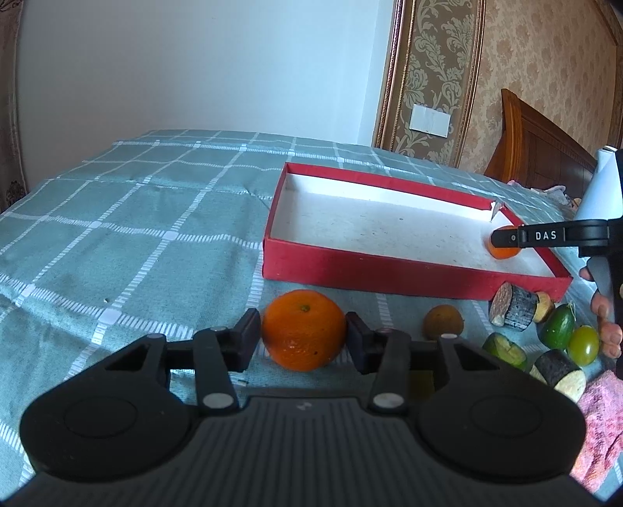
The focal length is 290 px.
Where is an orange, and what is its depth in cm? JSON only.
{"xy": [303, 326], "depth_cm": 12.8}
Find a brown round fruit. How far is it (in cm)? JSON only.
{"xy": [444, 319], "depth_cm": 16.4}
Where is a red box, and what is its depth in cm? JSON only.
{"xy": [345, 229], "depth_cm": 28.0}
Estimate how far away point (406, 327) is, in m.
0.182
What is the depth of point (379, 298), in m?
0.204
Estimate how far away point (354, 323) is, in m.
0.125
